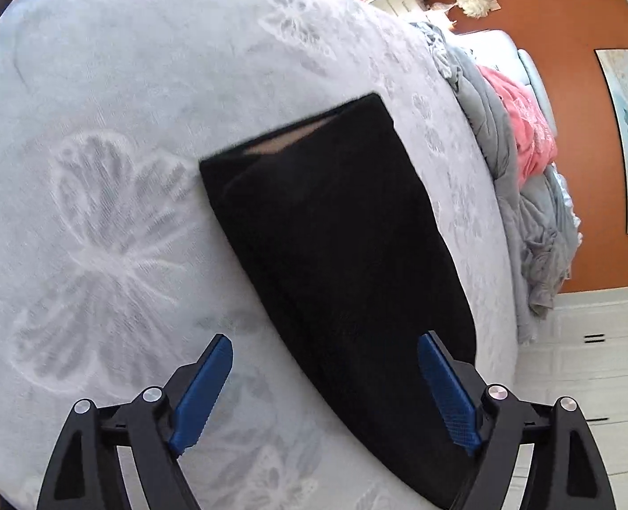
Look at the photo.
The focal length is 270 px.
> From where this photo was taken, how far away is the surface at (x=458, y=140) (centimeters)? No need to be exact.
roughly 54cm
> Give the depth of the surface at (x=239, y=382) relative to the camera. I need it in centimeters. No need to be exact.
roughly 13cm
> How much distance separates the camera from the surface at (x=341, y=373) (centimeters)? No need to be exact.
roughly 17cm
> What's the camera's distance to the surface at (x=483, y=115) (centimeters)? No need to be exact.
roughly 71cm
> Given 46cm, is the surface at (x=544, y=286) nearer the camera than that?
no
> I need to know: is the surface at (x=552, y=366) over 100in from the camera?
no
